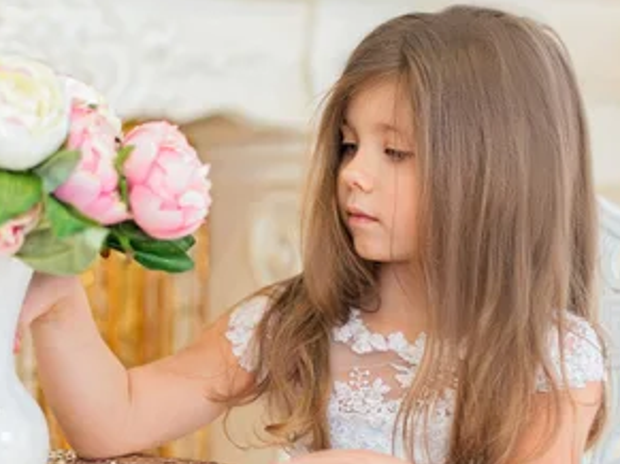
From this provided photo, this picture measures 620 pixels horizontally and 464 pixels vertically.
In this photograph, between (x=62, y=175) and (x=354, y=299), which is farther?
(x=354, y=299)

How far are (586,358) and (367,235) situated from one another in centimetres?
26

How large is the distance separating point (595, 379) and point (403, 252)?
0.77 ft

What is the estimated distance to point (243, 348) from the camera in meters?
1.67

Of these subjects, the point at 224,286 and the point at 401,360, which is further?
the point at 224,286

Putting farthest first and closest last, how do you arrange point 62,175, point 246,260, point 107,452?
1. point 246,260
2. point 107,452
3. point 62,175

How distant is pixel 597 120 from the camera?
2817 millimetres

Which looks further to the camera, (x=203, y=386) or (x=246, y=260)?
(x=246, y=260)

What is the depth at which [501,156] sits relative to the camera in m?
1.56

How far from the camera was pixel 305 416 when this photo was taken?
5.40ft

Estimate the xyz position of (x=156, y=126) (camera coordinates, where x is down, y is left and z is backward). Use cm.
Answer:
(-8, 12, -118)

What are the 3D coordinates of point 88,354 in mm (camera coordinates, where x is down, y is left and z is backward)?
(122, 220, -1470)

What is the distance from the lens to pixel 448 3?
2529 mm

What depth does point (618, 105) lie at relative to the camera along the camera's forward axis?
2875mm

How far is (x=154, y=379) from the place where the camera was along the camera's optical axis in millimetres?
1597

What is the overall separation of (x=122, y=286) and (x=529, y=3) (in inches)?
36.1

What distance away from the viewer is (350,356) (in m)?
1.68

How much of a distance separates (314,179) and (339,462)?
52 cm

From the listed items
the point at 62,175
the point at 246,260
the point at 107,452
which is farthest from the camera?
the point at 246,260

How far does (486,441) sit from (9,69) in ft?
2.23

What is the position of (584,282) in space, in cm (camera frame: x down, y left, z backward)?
(6, -30, -167)

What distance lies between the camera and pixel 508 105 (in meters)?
1.58

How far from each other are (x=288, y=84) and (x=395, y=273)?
755 millimetres
